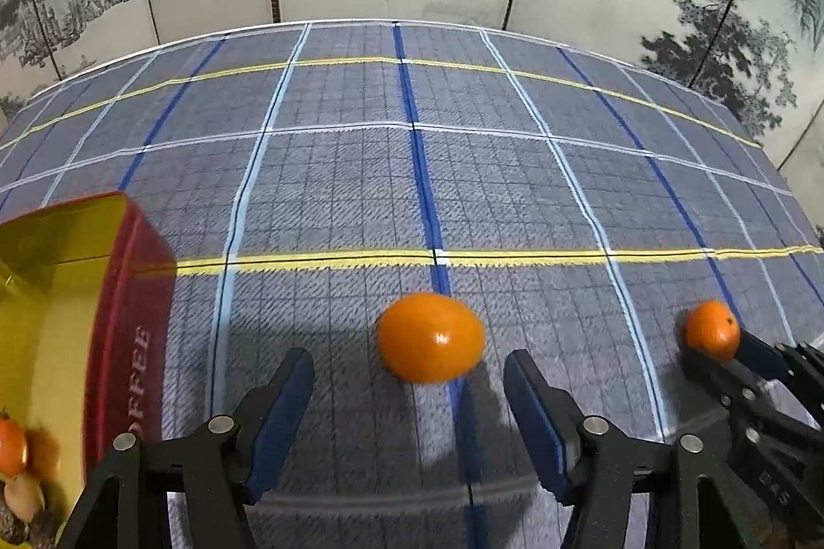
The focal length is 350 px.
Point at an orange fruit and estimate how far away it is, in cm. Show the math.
Location: (430, 337)
Endpoints: (377, 337), (484, 337)
Apparent size = 484 − 377 = 107 px
True size ≈ 4.0 cm
Distance = focal length × true size / apparent size = 350 × 4.0 / 107 = 13.1 cm
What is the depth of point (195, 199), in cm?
18.1
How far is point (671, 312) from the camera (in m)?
0.17
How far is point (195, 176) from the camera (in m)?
0.19
